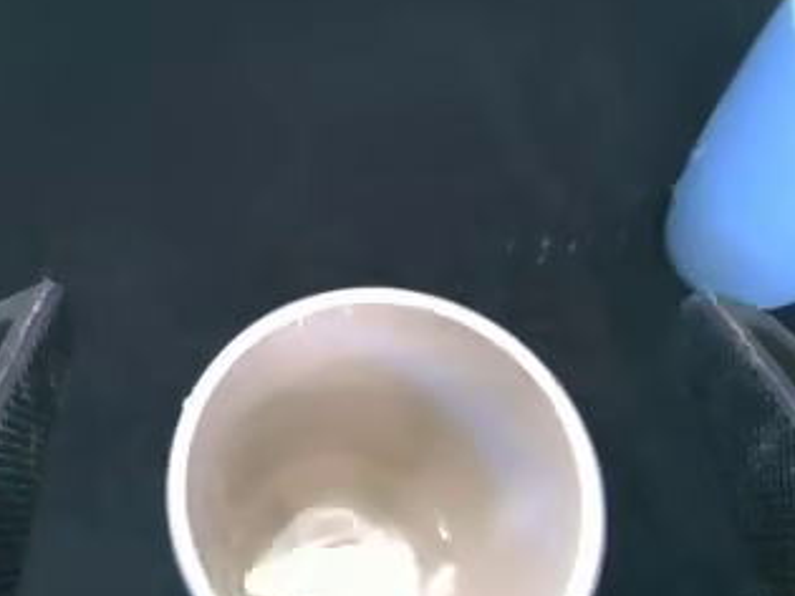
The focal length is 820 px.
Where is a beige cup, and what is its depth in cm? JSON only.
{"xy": [316, 572], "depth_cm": 22.6}
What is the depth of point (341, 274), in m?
0.28
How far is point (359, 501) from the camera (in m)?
0.23
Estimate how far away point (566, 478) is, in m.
0.15
